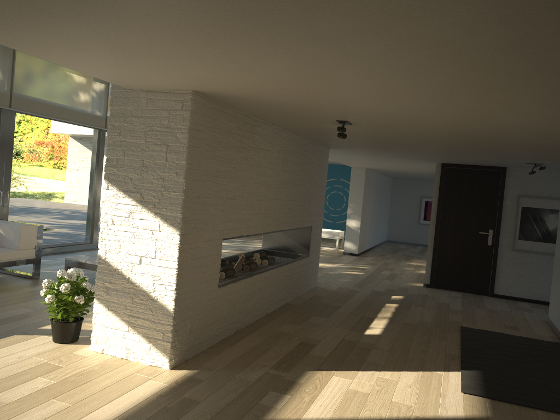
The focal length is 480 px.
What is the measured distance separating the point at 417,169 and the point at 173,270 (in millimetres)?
7093

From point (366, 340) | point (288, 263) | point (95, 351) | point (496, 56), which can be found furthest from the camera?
point (288, 263)

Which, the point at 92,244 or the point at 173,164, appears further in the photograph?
the point at 92,244

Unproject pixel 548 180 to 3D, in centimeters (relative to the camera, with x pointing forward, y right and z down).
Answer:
(700, 387, -33)

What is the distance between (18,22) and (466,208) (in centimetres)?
668

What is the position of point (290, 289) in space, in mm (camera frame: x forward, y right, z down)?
(5747, 120, 1010)

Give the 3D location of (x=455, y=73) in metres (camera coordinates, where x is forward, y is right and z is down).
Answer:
(2.30, 0.83, -0.62)

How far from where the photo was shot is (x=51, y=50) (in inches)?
101

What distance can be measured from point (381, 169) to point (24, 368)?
27.9 ft

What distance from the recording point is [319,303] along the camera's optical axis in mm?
5823

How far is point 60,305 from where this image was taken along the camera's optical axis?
3709 millimetres

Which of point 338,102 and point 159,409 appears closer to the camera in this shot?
point 159,409

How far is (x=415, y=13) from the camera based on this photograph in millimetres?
1618

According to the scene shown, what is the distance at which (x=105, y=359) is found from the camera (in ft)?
11.4

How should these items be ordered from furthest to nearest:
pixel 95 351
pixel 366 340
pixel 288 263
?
pixel 288 263, pixel 366 340, pixel 95 351

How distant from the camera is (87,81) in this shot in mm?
7833

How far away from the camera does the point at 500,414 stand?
10.3ft

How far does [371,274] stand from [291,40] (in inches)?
269

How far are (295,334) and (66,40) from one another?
124 inches

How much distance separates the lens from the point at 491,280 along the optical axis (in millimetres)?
7240

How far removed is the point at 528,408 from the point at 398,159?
4845 mm

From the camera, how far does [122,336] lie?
11.6 ft

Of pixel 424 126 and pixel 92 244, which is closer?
pixel 424 126
